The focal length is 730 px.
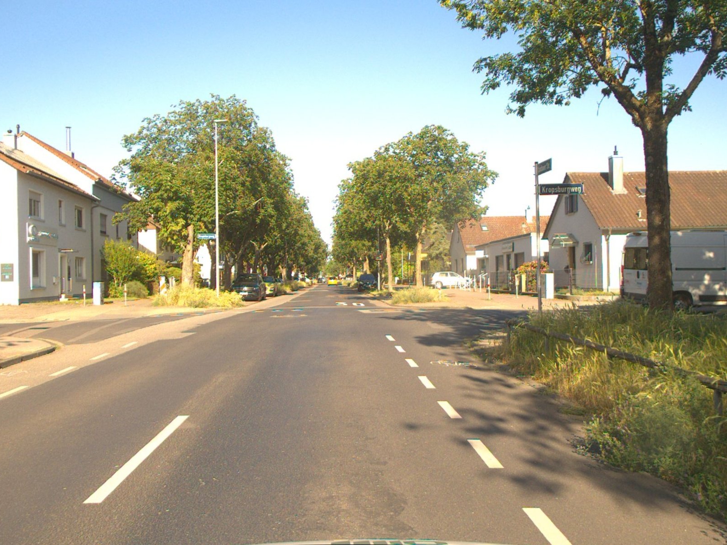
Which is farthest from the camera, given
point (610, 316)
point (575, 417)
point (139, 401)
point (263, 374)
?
point (610, 316)

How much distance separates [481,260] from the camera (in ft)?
210

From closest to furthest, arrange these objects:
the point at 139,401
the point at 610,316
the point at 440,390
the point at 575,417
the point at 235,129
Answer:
the point at 575,417
the point at 139,401
the point at 440,390
the point at 610,316
the point at 235,129

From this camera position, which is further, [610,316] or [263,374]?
[610,316]

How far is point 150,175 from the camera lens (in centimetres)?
3620

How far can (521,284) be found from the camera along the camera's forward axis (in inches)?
1505

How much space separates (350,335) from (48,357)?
6.23m

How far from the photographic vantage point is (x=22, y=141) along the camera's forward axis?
46.3 meters

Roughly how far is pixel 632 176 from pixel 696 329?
29421 millimetres

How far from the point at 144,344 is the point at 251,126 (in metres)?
32.0

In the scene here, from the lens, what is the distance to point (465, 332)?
1750cm

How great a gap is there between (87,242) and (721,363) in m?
43.5

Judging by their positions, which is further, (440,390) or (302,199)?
(302,199)

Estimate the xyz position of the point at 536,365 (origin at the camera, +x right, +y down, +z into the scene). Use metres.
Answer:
(2.53, 1.30, 10.81)

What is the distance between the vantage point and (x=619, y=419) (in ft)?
19.7

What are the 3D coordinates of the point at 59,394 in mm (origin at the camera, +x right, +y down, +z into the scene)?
(-3953, 1520, 9481)

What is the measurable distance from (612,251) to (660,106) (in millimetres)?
23560

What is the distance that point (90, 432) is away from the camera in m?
7.05

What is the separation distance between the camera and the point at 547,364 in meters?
10.3

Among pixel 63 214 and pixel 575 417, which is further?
pixel 63 214

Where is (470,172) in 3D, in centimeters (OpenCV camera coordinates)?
(515, -460, 3537)

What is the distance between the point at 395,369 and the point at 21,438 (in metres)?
5.76

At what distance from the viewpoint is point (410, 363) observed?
38.8ft
